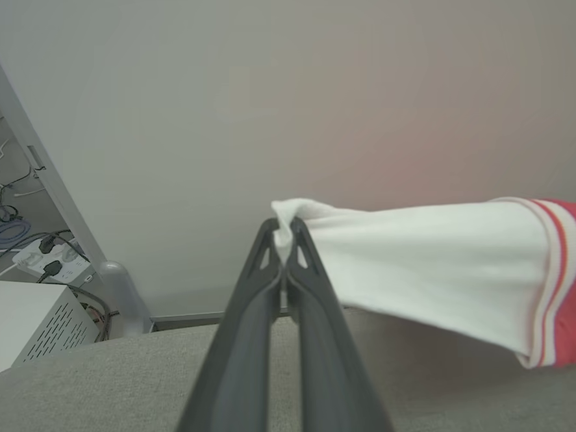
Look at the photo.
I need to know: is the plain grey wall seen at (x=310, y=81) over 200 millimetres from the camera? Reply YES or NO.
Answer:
YES
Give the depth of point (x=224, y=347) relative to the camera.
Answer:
63 millimetres
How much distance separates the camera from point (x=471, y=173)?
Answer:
428 millimetres
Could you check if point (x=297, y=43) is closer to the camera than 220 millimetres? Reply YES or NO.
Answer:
NO
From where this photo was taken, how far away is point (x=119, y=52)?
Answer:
295 millimetres
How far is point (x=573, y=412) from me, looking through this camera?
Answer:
222 millimetres
